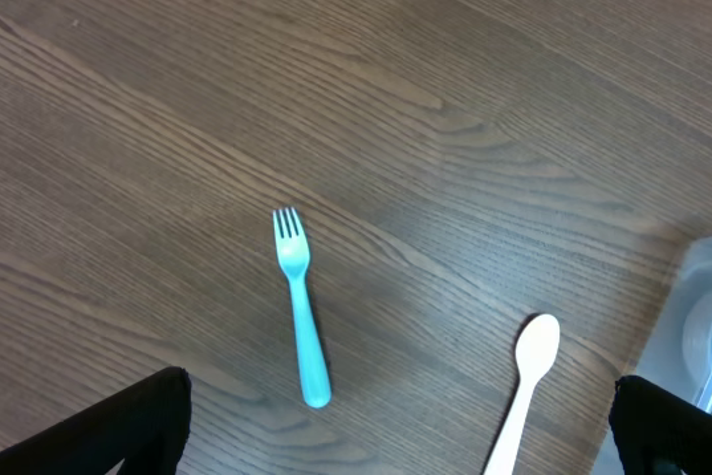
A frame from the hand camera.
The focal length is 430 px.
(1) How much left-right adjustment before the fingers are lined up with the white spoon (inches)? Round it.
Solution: Right by 4 inches
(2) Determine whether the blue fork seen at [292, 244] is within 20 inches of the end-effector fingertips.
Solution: Yes
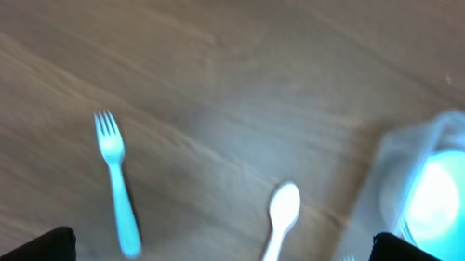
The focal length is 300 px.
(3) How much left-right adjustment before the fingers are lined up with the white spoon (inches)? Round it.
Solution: Right by 3 inches
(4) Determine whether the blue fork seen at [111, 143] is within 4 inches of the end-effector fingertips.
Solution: No
